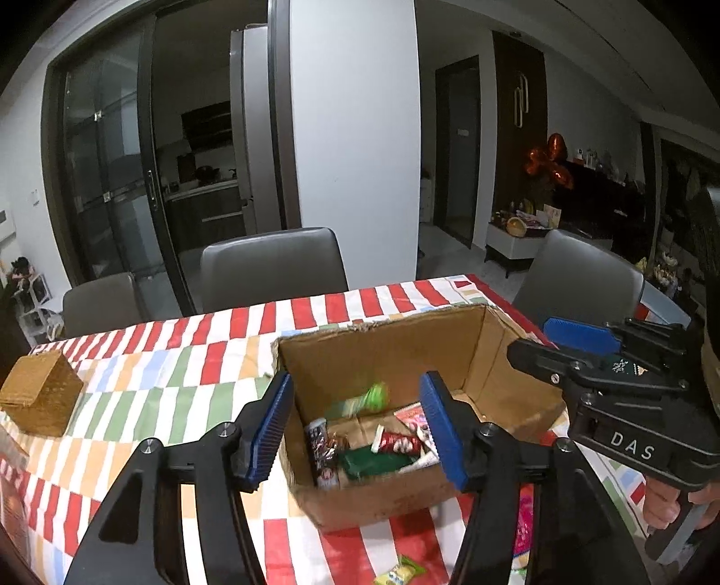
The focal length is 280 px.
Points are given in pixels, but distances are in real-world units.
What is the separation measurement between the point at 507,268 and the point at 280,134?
2.133m

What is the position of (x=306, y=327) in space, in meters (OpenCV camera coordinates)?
(-0.094, 0.040, 0.510)

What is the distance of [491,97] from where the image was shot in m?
1.734

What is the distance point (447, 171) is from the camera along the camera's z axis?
3101 mm

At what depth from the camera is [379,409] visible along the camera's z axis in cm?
32.6

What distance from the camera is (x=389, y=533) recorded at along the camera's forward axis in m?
0.210

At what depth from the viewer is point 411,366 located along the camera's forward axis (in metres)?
0.303

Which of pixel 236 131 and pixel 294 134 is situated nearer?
pixel 294 134

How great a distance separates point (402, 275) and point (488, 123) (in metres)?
1.825

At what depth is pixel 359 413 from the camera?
32.4 centimetres

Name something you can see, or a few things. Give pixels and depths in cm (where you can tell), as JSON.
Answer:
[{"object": "striped tablecloth", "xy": [179, 360], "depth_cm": 43.3}, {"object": "striped cloth", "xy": [314, 310], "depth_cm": 55.7}, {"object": "open cardboard box", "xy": [405, 341], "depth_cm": 27.9}, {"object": "loose green snack packet", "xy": [400, 573]}, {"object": "wicker basket", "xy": [40, 396]}]

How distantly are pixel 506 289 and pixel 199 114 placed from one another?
148.03 inches

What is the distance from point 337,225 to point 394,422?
1130mm

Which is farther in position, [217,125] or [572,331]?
[217,125]

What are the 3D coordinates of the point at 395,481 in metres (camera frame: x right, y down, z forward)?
(0.023, 0.104, 0.140)

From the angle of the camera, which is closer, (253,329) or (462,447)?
(462,447)

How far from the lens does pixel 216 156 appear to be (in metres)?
2.751

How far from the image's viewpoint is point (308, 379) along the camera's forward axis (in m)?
0.275
